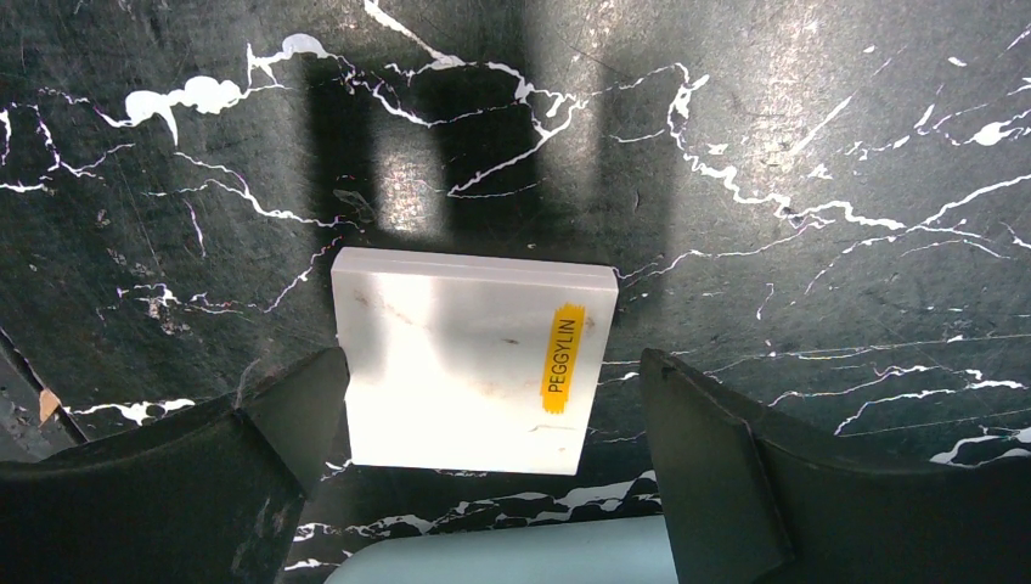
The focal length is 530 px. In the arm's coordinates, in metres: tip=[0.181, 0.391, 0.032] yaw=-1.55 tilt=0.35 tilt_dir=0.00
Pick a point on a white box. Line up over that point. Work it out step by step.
White box: pixel (463, 327)
Going straight down, the gripper lands at: (489, 354)
Offset right in the picture ≈ -0.007 m
Offset up in the picture ≈ 0.010 m
Picture right, in the arm's axes = (cos(yaw), sin(yaw)) = (cos(-1.55), sin(-1.55)) = (0.021, -1.000)
Picture up, in the arm's axes = (-sin(yaw), cos(yaw)) = (1.000, 0.021)
Move = offset right × picture right + offset up × picture up = -0.007 × (0.021, -1.000) + 0.010 × (1.000, 0.021) = (0.010, 0.007) m
Goal = tip + move = (0.181, 0.391) + (0.010, 0.007) = (0.191, 0.398) m
Length of the move = √(0.010² + 0.007²) = 0.012 m
Lined up before moving (within 0.02 m)? 0.012 < 0.02, so yes
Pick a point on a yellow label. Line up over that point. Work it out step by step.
Yellow label: pixel (570, 315)
Going straight down, the gripper lands at: (489, 354)
Offset right in the picture ≈ 0.022 m
Offset up in the picture ≈ 0.014 m
Picture right, in the arm's axes = (cos(yaw), sin(yaw)) = (cos(-1.55), sin(-1.55)) = (0.021, -1.000)
Picture up, in the arm's axes = (-sin(yaw), cos(yaw)) = (1.000, 0.021)
Move = offset right × picture right + offset up × picture up = 0.022 × (0.021, -1.000) + 0.014 × (1.000, 0.021) = (0.014, -0.022) m
Goal = tip + move = (0.181, 0.391) + (0.014, -0.022) = (0.195, 0.369) m
Length of the move = √(0.014² + (-0.022)²) = 0.026 m
Lined up before moving (within 0.02 m)? 0.026 ≥ 0.02, so no
